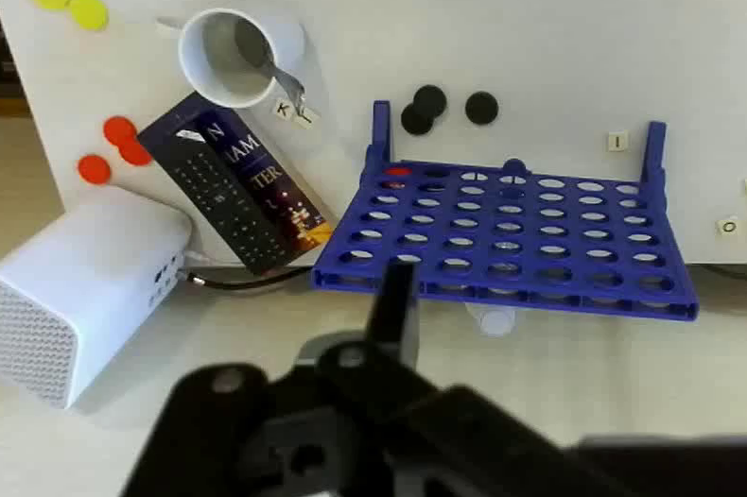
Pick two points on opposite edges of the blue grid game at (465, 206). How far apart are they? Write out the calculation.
Physical size: about 25.8 cm
Endpoints: (354, 198), (670, 221)
Size in the image = sqrt((670 - 354)^2 + (221 - 198)^2) = 317 px
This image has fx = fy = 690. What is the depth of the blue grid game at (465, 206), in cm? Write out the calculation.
Depth = focal length * physical size / size in the image = 690 * 25.8 / 317 = 56.2 cm
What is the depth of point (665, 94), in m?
0.645
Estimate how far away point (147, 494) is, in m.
0.085
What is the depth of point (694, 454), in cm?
9.4
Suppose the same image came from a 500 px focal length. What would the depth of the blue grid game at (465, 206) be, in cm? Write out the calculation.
Depth = focal length * physical size / size in the image = 500 * 25.8 / 317 = 40.7 cm
